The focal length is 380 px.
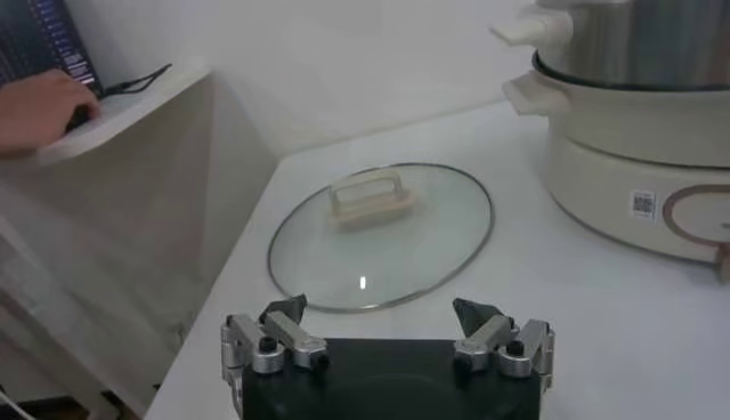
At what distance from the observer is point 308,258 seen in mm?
440

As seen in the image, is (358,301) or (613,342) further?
(358,301)

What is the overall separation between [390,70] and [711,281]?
523 mm

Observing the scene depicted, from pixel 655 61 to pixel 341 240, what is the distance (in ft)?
1.083

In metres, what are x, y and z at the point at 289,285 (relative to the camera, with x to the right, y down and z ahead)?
(-0.084, 0.080, 0.408)

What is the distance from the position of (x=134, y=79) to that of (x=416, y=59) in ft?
1.702

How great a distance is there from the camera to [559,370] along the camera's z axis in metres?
0.260

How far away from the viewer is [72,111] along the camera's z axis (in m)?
0.444

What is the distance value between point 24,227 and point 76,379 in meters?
0.671

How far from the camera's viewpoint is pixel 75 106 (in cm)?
44.9

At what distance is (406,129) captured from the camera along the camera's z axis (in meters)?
0.685

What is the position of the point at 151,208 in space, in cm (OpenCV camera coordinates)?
(-49.3, -0.8, 85.2)

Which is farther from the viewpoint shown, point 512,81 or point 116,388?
point 116,388

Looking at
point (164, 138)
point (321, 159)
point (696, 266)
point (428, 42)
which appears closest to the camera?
point (696, 266)

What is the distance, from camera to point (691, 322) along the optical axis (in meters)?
0.263

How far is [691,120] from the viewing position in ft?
0.784

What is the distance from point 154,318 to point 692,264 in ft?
3.906

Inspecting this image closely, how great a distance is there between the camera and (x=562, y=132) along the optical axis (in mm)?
341

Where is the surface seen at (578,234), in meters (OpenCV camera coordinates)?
(0.205, 0.022, 0.360)

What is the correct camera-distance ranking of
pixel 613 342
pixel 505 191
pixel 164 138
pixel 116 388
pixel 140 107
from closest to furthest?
pixel 613 342
pixel 505 191
pixel 140 107
pixel 164 138
pixel 116 388

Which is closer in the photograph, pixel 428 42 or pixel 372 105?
pixel 428 42

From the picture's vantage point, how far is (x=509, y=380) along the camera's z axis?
0.454 ft

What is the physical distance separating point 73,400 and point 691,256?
1819mm
